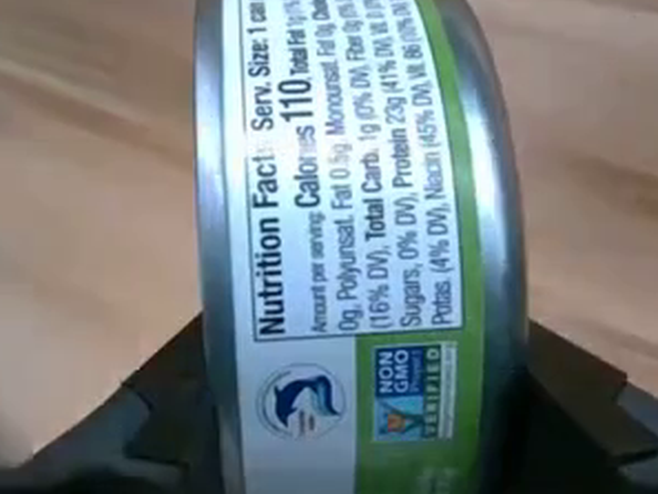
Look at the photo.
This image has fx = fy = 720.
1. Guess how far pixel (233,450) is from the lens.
78 mm
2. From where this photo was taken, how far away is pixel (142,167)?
342 mm
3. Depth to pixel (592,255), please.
229 mm
